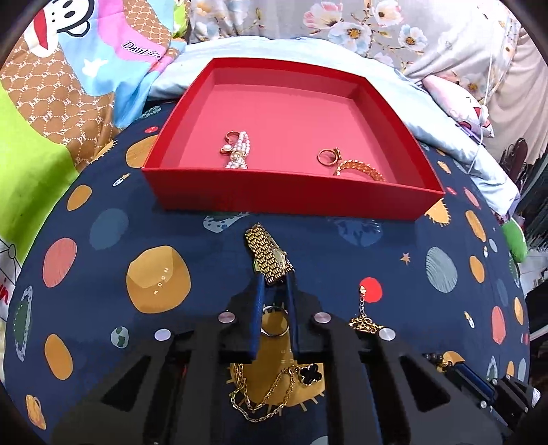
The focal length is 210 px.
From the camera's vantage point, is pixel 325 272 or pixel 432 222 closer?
pixel 325 272

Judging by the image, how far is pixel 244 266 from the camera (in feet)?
0.43

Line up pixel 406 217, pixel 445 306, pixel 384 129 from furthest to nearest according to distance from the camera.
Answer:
pixel 384 129 → pixel 406 217 → pixel 445 306

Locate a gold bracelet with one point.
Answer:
(361, 167)

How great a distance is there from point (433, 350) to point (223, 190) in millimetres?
199

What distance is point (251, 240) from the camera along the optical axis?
141 mm

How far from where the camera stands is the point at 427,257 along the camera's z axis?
0.504ft

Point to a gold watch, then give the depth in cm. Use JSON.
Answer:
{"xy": [269, 253], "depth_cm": 13.7}

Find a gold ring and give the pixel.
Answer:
[327,156]

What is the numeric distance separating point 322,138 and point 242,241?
0.15 m

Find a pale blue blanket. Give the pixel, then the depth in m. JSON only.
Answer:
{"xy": [274, 48], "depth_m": 0.630}

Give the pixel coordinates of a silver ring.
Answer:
(274,320)

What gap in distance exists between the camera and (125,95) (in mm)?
224

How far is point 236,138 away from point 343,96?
0.22 meters

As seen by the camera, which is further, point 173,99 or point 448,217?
point 173,99

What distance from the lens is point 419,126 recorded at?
0.31m

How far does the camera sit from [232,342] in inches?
2.56

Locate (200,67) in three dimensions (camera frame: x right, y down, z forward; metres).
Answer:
(-0.147, -0.309, 0.319)

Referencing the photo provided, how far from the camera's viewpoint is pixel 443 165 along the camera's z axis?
0.965ft

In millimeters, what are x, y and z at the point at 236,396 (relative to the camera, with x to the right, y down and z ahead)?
(-21, 95, 84)

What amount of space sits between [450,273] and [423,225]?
0.06 m

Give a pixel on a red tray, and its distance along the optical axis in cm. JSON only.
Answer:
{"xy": [291, 202], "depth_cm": 14.6}

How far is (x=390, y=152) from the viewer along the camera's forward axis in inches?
8.60
